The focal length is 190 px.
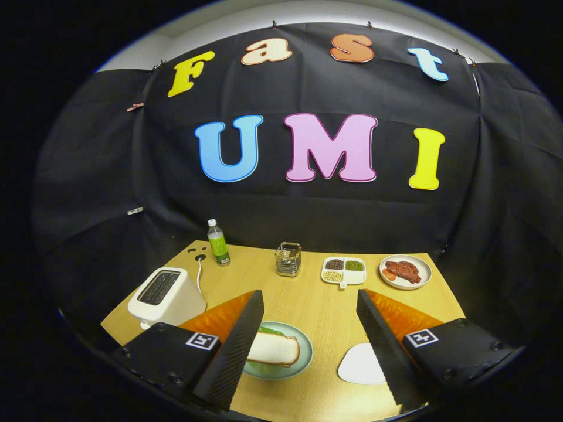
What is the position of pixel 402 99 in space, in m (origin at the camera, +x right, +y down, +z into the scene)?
(0.454, -0.530, 0.533)

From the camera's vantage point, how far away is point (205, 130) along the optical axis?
2.484 feet

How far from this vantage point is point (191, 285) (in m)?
0.443

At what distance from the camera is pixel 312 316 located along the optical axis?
45.7cm

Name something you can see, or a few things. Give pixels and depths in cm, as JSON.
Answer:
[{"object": "toaster", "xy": [166, 298], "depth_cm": 34.1}, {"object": "green plate", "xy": [302, 357], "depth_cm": 31.3}, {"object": "leafy greens", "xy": [270, 331], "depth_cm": 38.7}, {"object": "worktop", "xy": [312, 299], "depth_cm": 52.8}]

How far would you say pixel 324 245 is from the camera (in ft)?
2.720

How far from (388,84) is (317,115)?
1.163 feet

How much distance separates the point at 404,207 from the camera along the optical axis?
69.2cm

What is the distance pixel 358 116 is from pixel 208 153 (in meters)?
0.651

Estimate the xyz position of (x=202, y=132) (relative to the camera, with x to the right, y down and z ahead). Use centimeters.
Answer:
(-37.7, -41.1, 76.2)

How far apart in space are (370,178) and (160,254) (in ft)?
3.997

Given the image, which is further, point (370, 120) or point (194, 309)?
point (370, 120)

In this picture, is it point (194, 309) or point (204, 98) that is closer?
point (194, 309)

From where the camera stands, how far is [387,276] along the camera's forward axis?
54.5cm

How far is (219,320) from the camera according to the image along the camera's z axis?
0.316 feet

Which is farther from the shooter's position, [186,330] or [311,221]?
[311,221]

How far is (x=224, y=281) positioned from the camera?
639 millimetres

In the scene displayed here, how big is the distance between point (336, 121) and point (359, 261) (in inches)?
24.46
